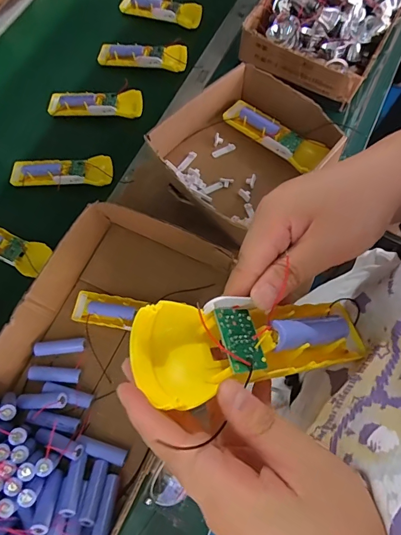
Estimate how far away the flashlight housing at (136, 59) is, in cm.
71.0
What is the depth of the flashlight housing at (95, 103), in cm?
67.3
